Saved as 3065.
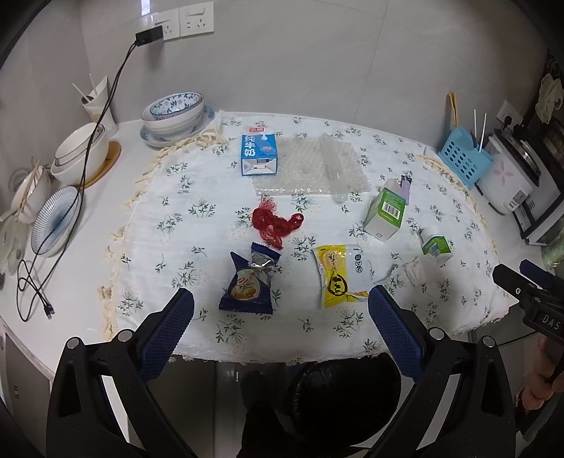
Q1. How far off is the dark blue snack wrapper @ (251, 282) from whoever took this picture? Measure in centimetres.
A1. Roughly 27.2 cm.

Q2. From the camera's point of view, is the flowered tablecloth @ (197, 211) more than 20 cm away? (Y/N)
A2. Y.

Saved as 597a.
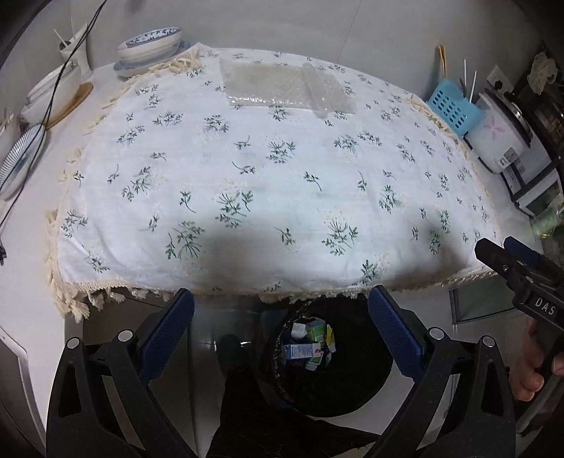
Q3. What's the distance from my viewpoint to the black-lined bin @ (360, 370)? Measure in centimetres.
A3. Roughly 43.2 cm.

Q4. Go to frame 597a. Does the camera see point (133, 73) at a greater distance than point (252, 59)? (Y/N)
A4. N.

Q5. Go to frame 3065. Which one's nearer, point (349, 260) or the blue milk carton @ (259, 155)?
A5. Point (349, 260).

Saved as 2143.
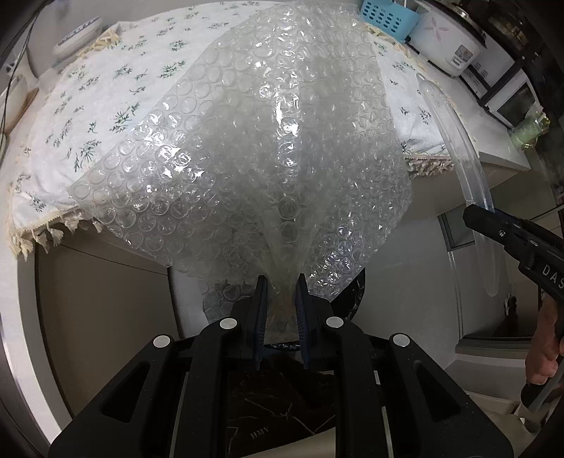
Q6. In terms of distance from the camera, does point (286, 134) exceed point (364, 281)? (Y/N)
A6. N.

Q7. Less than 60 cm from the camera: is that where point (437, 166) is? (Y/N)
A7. Y.

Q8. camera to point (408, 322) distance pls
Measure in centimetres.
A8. Roughly 102.1 cm.

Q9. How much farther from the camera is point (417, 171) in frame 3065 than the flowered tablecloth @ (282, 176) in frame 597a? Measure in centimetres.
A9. 22.1 cm.

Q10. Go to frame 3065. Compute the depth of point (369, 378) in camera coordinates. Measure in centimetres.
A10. Roughly 48.3 cm.

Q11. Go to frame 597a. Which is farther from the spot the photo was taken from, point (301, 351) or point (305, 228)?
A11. Point (301, 351).

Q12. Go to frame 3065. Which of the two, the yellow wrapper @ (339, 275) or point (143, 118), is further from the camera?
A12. Point (143, 118).

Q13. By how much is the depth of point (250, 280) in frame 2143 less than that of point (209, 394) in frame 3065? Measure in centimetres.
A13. 55.8 cm.

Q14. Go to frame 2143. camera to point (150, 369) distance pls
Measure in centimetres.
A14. Roughly 4.8 cm.

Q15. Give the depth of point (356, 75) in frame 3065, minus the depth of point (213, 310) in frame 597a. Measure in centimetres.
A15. -50.6 cm.

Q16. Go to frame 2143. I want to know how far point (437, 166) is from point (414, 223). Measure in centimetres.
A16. Roughly 106.5 cm.

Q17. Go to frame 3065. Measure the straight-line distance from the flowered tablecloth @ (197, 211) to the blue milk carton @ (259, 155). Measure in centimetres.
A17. Roughly 14.1 cm.

